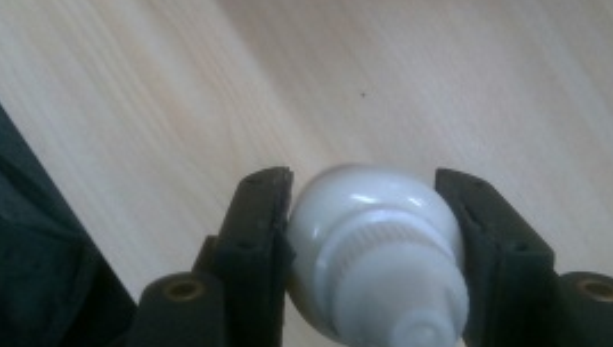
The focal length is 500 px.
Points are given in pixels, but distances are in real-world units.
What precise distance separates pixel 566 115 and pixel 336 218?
0.530ft

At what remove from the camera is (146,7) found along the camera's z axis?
0.670 ft

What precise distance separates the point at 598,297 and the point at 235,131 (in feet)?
0.516

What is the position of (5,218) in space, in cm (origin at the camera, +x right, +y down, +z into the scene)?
(-18.4, 2.7, 30.4)

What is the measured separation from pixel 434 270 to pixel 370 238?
0.034ft

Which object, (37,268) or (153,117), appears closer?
(153,117)

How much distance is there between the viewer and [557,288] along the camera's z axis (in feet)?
0.227

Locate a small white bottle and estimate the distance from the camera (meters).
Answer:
[379,268], 0.068 meters

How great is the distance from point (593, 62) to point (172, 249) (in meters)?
0.190

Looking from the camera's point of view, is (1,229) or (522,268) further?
(1,229)

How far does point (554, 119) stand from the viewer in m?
0.202

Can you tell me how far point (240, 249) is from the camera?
0.073 m

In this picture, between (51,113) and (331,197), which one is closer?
(331,197)

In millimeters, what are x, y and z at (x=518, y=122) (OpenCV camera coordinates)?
(87, -21, 202)

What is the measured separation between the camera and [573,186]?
0.201 metres

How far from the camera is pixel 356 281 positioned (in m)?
0.069

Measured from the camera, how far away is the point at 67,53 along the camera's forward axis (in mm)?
204

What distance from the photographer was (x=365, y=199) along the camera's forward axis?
82 millimetres
